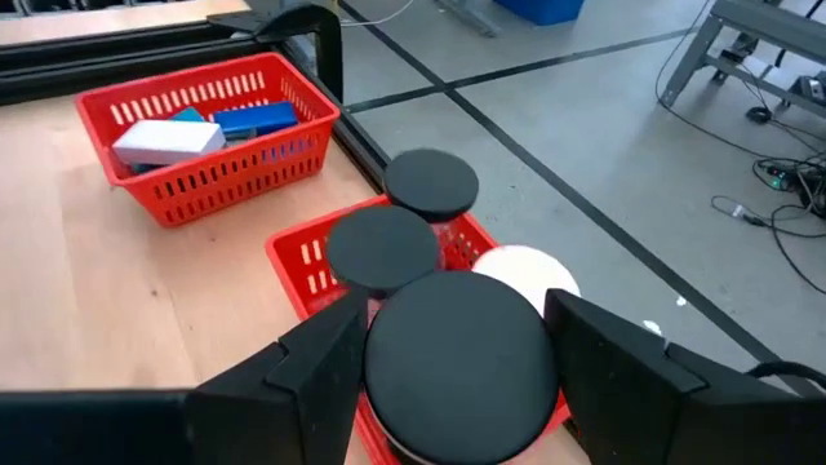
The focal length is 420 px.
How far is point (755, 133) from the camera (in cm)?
201.6
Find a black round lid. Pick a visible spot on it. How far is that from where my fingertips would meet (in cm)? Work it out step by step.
Where the fingertips would meet: pixel (456, 307), depth ≈ 10.9 cm
Black round lid: pixel (460, 368), depth ≈ 8.8 cm
Ahead = object depth - fingertip depth = 8.8 - 10.9 = -2.1 cm
Right of the fingertips ≈ -0.1 cm
Down from the fingertips ≈ 0.9 cm
Total distance = √(ahead² + right² + down²) = √((-2.1)² + (-0.1)² + 0.9²) = 2.3 cm
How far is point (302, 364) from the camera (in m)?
0.066
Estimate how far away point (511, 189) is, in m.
1.572
